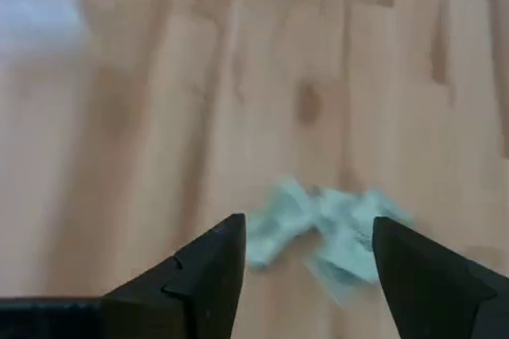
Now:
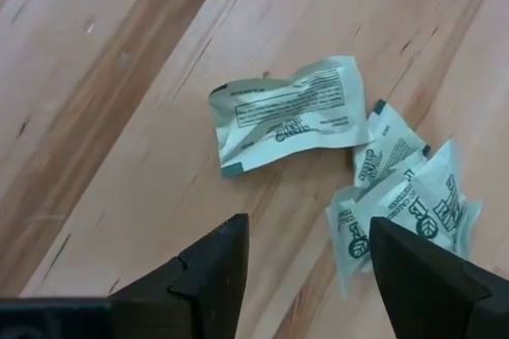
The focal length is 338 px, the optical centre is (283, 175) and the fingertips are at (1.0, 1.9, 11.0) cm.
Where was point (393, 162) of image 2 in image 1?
[342, 217]
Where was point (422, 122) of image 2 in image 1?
[349, 184]
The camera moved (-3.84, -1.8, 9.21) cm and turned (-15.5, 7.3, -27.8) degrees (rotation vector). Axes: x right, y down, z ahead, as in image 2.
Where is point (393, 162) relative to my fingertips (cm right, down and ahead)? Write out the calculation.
Match in image 1: (342, 217)
Lens distortion: small
Corrected for the turn = (342, 217) rotated by (15.5, -7.3, 27.8) degrees = (295, 141)
Parallax in x = 295 − 393 = -98 px
Pixels from centre = 295 − 283 = 12 px
Depth = (focal length × move right − pixels from centre × move ahead) / parallax = (338 × (-3.84) − 12 × 9.21) / (-98) = (-1297.92 − 110.52) / (-98) = -1408.44 / (-98) = 14.4 cm
Right of the camera = (x − centre x) × depth / focal length = (393 − 283) × 14.4 / 338 = 4.7 cm
Down from the camera = (y − centre y) × depth / focal length = (162 − 175) × 14.4 / 338 = -0.6 cm
Offset = (right, down, depth) − fingertips = (4.7, -0.6, 14.4) − (1.0, 1.9, 11.0) = (3.7, -2.5, 3.4) cm
Would the fingertips close on that exact spot? no
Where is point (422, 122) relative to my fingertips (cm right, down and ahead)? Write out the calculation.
Match in image 1: (349, 184)
Lens distortion: small
Corrected for the turn = (349, 184) rotated by (15.5, -7.3, 27.8) degrees = (318, 115)
Parallax in x = 318 − 422 = -104 px
Pixels from centre = 318 − 283 = 35 px
Depth = (focal length × move right − pixels from centre × move ahead) / parallax = (338 × (-3.84) − 35 × 9.21) / (-104) = (-1297.92 − 322.35) / (-104) = -1620.27 / (-104) = 15.6 cm
Right of the camera = (x − centre x) × depth / focal length = (422 − 283) × 15.6 / 338 = 6.4 cm
Down from the camera = (y − centre y) × depth / focal length = (122 − 175) × 15.6 / 338 = -2.4 cm
Offset = (right, down, depth) − fingertips = (6.4, -2.4, 15.6) − (1.0, 1.9, 11.0) = (5.4, -4.3, 4.6) cm
Would the fingertips close on that exact spot? no
